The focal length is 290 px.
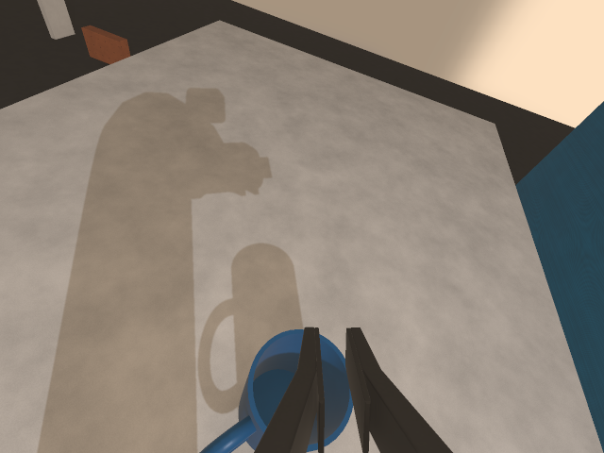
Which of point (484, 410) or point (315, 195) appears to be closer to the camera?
point (484, 410)

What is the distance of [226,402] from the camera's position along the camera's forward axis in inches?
9.55

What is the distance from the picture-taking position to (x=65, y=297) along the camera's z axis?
0.27 meters

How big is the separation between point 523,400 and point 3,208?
58.7 centimetres

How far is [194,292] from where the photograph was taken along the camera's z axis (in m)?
0.30

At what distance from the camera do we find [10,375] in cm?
22.3

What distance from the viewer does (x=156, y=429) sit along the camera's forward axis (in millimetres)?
221

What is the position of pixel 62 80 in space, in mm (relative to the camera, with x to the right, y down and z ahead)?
(-1653, -1007, 1990)

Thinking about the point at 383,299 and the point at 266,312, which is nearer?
the point at 266,312

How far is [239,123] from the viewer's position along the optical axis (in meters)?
0.51

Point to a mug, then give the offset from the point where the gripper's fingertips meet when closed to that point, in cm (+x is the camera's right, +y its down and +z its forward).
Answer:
(276, 387), offset (-3.5, 9.5, 14.1)

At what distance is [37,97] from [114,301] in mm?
380

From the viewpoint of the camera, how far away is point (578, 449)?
28.2cm

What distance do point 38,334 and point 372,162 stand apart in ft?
1.62

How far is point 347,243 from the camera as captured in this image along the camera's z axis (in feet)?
1.27

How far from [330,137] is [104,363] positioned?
1.553 ft

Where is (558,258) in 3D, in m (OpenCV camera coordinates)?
(0.570, 0.070, 0.640)

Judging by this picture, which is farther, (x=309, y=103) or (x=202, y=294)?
(x=309, y=103)
